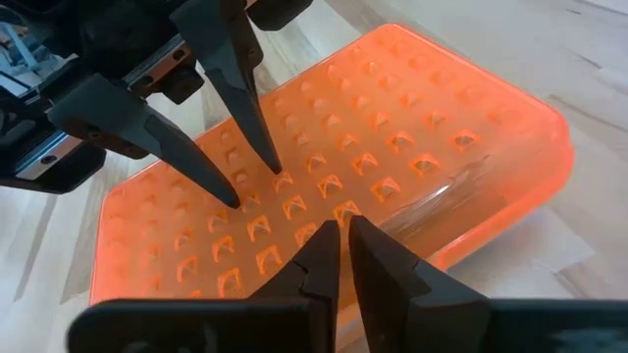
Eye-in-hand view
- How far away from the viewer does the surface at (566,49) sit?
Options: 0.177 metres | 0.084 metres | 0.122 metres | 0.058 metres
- 0.177 metres
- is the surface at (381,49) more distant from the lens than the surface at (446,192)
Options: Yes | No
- Yes
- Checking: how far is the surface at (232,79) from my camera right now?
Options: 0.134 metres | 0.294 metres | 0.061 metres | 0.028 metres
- 0.134 metres
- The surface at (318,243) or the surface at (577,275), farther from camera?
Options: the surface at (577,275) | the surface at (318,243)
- the surface at (577,275)
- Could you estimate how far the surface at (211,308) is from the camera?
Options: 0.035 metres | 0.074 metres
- 0.035 metres
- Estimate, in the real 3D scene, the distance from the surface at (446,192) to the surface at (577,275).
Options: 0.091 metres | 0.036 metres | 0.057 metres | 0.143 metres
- 0.057 metres
